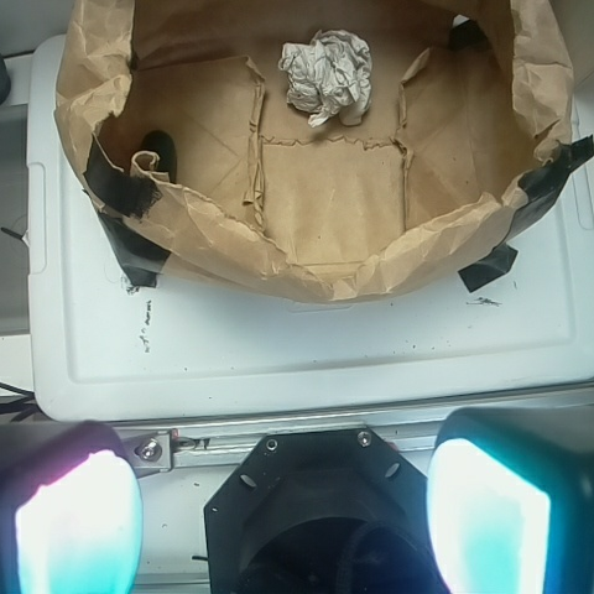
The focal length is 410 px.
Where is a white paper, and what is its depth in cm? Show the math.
Pixel: (327, 73)
Endpoints: (288, 81), (370, 75)
Apparent size = sqrt((370 - 288)^2 + (81 - 75)^2) = 82 px
Physical size ≈ 5.6 cm
Distance = focal length * physical size / apparent size = 410 * 5.6 / 82 = 28.0 cm
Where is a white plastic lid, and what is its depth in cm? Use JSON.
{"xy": [302, 339], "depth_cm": 28.6}
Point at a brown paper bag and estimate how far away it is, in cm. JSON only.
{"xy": [326, 265], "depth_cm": 28.4}
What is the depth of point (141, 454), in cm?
28.3
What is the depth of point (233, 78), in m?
0.288
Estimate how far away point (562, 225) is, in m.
0.286
